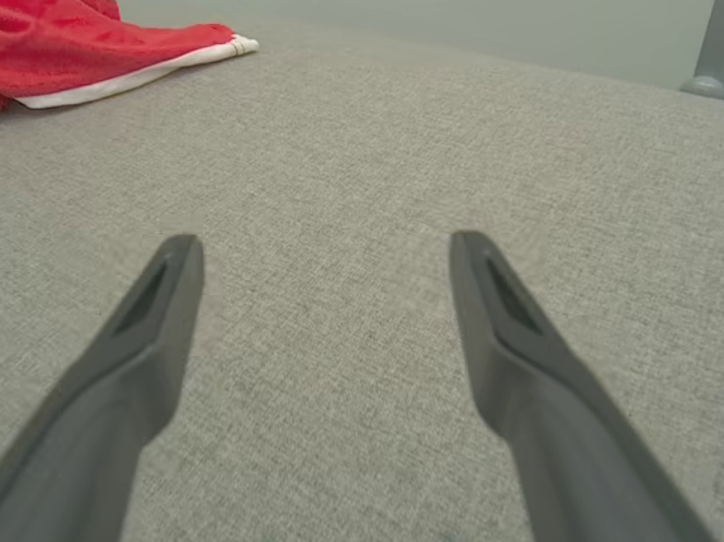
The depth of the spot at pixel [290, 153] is 10.8 in.
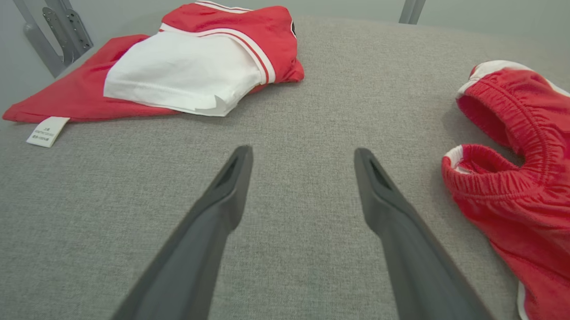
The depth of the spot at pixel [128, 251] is 6.7 in.
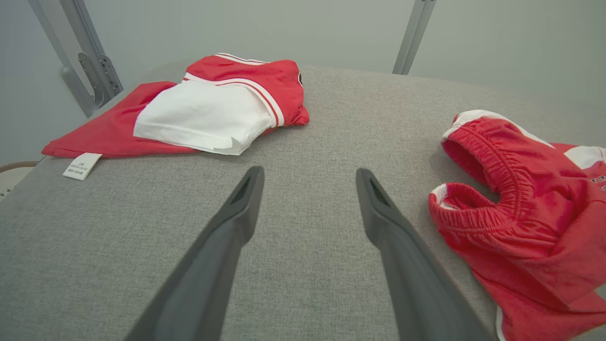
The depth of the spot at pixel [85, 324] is 5.7 in.
